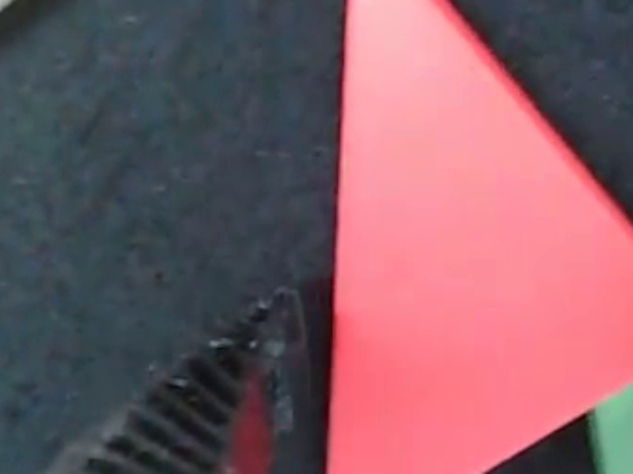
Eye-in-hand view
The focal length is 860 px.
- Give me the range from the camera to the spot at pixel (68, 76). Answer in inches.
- around 4.3in
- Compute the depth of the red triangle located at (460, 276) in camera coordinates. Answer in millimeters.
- around 115mm
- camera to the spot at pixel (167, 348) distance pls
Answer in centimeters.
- around 12.6cm
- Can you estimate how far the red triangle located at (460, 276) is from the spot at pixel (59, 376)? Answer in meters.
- around 0.060m
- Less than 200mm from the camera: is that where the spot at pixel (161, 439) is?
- yep
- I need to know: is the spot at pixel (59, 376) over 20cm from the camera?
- nope
